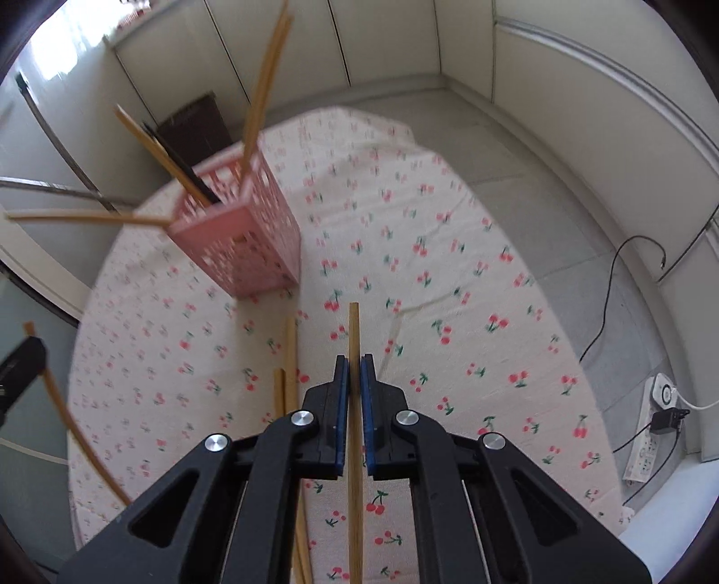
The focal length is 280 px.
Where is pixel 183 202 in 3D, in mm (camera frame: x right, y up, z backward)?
(-136, 75, -180)

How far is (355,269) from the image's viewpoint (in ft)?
0.771

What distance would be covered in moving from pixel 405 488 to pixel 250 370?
5.81 inches

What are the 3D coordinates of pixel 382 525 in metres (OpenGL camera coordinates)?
(0.018, -0.151, -0.136)

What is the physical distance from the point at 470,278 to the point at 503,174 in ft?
1.994

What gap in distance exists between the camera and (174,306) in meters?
0.260

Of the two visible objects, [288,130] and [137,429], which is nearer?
[137,429]

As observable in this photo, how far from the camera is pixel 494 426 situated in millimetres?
153

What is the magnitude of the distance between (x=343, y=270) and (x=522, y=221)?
1.712 ft

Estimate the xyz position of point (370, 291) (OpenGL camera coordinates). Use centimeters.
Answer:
(1.2, 0.4, -22.2)

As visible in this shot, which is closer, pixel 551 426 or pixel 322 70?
pixel 551 426

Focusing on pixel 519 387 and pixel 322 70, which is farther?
pixel 322 70

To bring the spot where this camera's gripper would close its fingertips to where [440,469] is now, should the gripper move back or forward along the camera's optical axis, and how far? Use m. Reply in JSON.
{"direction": "back", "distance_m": 0.073}

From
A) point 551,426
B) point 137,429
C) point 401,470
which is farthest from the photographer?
point 137,429

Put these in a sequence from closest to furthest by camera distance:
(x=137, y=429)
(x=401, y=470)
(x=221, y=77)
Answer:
(x=401, y=470) < (x=137, y=429) < (x=221, y=77)

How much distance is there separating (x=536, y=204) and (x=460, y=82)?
0.663 metres

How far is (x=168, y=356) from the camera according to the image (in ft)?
0.757

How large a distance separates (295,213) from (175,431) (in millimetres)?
252

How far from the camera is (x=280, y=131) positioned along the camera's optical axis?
1.279 feet

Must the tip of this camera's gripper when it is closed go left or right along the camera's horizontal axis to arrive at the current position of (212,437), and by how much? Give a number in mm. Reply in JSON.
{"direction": "left", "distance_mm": 43}

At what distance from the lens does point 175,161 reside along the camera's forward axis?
17.1 cm

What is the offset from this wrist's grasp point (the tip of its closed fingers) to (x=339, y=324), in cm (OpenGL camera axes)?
(-1.2, 1.5, -8.4)

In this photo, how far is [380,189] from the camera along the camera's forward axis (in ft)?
0.915

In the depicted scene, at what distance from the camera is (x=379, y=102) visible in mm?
952

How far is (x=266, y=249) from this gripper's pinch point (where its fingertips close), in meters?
0.115

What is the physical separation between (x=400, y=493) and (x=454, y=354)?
0.341 ft

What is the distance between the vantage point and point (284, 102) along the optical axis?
2.980 feet
